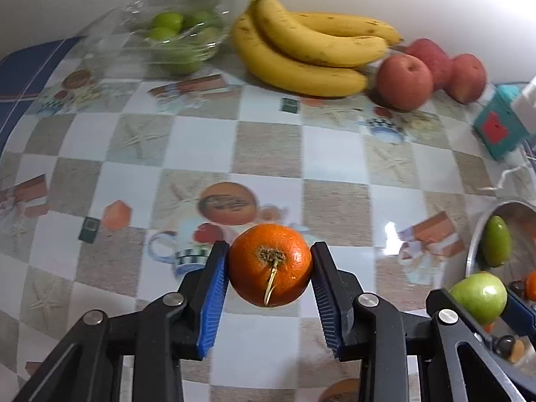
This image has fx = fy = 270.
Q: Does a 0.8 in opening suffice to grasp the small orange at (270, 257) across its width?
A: nope
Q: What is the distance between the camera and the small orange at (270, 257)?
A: Close to 3.9 in.
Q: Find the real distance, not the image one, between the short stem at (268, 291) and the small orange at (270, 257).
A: Best guess: 0.5 in.
